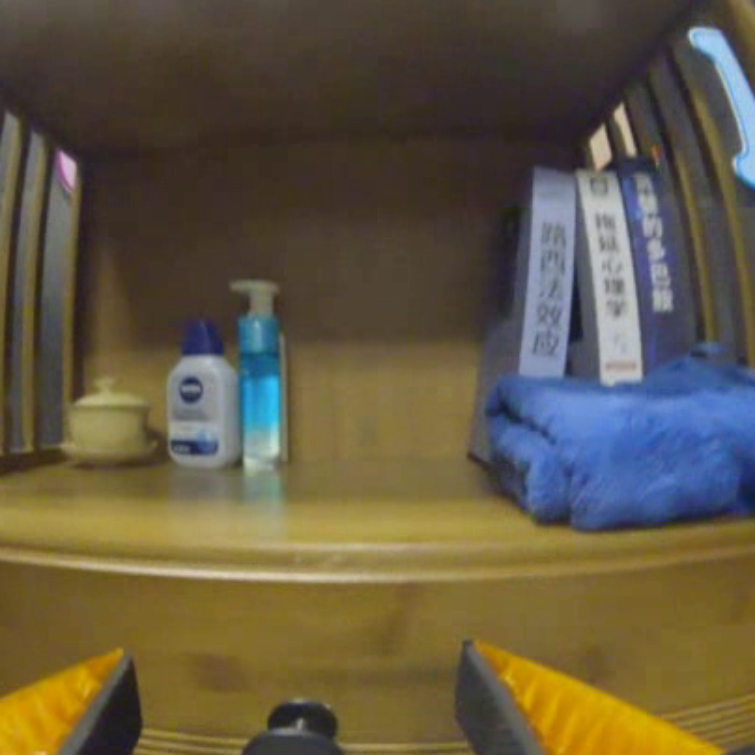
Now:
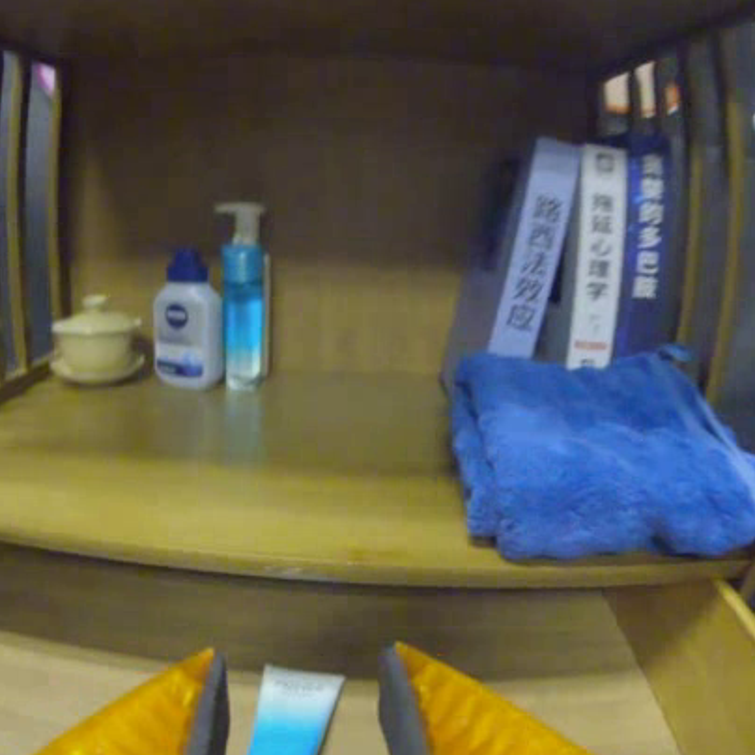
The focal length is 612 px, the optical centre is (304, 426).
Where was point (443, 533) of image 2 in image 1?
[503, 524]
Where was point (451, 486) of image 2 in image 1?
[500, 500]
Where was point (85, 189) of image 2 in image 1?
[100, 289]
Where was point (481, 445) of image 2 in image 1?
[530, 425]
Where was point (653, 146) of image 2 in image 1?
[640, 166]
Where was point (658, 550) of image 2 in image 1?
[750, 499]
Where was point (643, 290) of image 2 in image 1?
[662, 303]
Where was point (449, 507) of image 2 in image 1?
[503, 511]
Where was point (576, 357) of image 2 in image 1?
[609, 378]
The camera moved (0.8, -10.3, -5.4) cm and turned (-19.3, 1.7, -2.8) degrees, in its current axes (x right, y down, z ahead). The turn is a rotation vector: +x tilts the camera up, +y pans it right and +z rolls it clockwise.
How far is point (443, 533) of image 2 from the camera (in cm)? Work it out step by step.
Match in image 1: (503, 524)
Lens distortion: too large to triangulate
Estimated depth ~ 32.5 cm
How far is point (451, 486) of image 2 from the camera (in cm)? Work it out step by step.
Match in image 1: (500, 500)
Lens distortion: too large to triangulate
Estimated depth ~ 38.0 cm
